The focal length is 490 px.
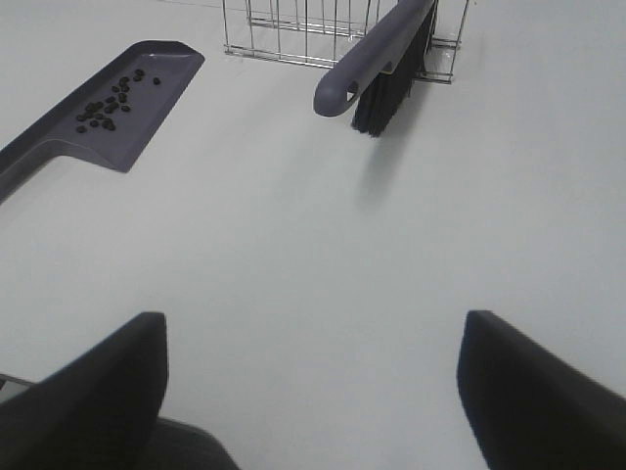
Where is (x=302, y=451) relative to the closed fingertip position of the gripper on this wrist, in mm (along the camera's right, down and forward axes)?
(-7, 129, 217)

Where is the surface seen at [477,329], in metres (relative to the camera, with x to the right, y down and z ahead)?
(0.037, 0.025, 0.110)

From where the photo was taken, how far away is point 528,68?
0.622 m

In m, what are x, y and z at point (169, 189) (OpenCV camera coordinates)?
(-0.146, -0.029, 0.499)

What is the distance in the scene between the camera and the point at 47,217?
1.568 feet

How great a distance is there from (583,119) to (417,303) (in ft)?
1.039

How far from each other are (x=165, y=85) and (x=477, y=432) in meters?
0.583

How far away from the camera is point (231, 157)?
0.528 meters

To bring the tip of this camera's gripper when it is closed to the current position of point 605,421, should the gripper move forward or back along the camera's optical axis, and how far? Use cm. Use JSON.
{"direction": "back", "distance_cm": 4.8}

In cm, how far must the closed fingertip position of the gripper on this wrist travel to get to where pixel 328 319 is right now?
28.5

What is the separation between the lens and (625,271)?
0.424m

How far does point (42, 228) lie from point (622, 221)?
1.788 feet

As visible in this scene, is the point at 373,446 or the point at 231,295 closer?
the point at 373,446

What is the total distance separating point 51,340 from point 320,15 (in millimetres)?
554

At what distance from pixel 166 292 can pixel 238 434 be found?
5.38 inches

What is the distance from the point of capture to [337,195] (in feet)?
1.606

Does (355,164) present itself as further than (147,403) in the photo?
Yes

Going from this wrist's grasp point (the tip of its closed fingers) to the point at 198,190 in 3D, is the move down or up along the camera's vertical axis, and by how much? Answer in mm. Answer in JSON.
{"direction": "up", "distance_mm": 59}

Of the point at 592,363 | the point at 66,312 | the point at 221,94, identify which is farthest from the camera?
the point at 221,94

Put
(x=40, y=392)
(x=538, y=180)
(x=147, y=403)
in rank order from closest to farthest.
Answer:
(x=40, y=392), (x=147, y=403), (x=538, y=180)

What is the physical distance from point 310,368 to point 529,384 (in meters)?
0.301

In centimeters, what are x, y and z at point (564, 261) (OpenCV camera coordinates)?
(22.0, 3.9, 43.2)

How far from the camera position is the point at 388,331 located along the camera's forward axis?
393mm

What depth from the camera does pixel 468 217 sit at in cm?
46.7

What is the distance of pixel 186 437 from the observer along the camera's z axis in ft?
1.131

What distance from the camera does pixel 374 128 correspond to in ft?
1.767

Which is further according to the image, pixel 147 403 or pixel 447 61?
pixel 447 61
